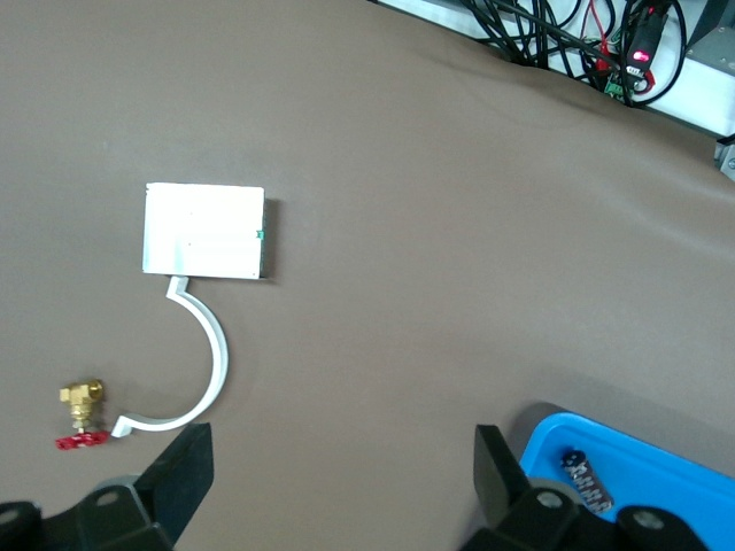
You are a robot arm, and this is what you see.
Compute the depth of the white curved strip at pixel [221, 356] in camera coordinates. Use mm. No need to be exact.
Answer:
500 millimeters
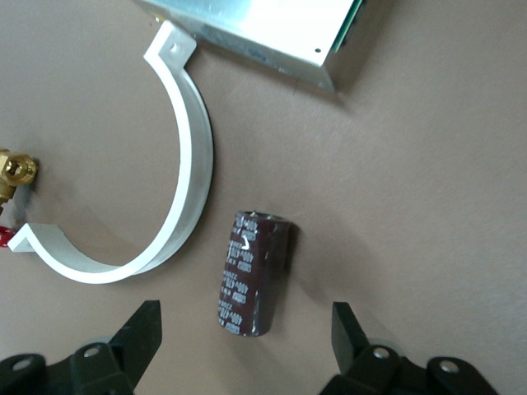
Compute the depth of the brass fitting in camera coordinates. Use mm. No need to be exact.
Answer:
243 millimeters
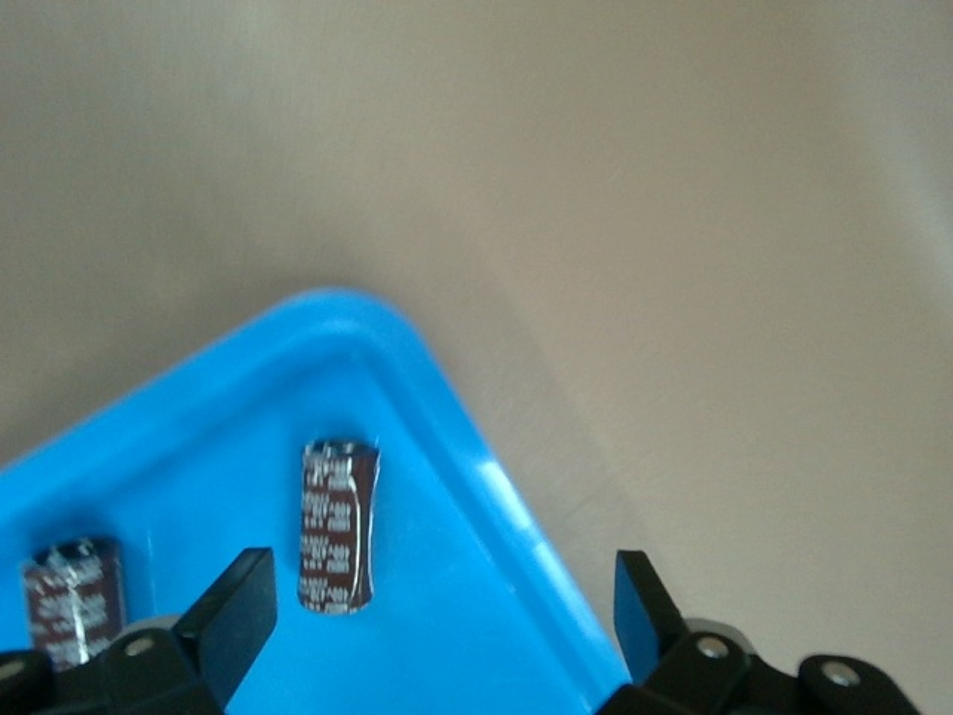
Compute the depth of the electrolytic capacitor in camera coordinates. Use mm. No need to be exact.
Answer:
216 millimeters
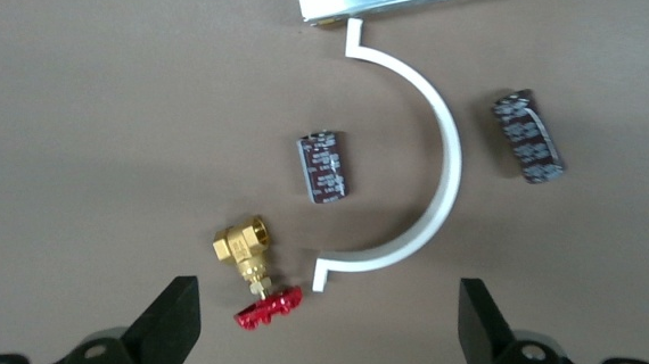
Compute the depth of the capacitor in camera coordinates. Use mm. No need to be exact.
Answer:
307 millimeters
